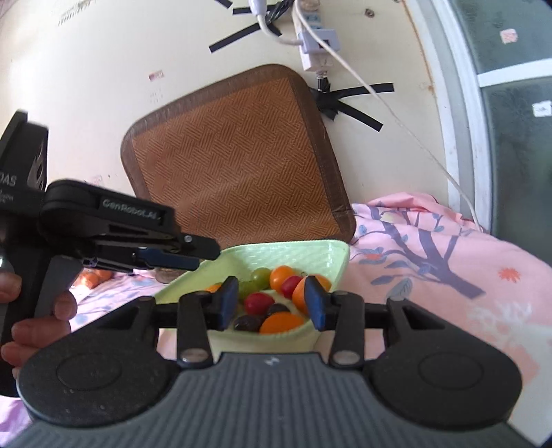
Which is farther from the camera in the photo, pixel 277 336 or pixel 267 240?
pixel 267 240

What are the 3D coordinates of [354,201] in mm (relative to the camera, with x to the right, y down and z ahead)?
(161, -37, 470)

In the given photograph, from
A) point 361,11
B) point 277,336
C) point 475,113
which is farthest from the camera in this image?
point 361,11

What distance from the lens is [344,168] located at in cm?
45.5

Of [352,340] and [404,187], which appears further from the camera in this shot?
[404,187]

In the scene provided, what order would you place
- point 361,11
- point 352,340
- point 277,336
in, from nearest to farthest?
point 352,340 → point 277,336 → point 361,11

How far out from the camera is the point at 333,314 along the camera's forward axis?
9.1 centimetres

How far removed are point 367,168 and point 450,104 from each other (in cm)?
22.6

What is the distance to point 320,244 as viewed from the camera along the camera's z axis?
28.6 cm

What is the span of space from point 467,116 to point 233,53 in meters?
0.471

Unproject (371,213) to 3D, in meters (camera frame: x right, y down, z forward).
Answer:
(0.179, -0.014, 0.428)

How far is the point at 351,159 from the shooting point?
451 millimetres

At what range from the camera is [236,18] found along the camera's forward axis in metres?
0.383

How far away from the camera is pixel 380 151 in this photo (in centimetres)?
44.5

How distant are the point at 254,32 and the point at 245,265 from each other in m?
0.418

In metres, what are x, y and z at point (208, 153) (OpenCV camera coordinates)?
(-0.108, -0.120, 0.440)

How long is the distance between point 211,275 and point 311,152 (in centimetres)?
26.3

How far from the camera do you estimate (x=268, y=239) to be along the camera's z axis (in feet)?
1.494

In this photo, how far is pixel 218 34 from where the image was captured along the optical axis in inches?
15.49

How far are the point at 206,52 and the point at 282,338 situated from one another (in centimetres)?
48.7

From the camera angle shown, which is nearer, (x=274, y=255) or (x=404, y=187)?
(x=274, y=255)

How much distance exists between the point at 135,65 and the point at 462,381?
1.991ft

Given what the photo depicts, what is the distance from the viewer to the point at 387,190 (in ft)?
1.521
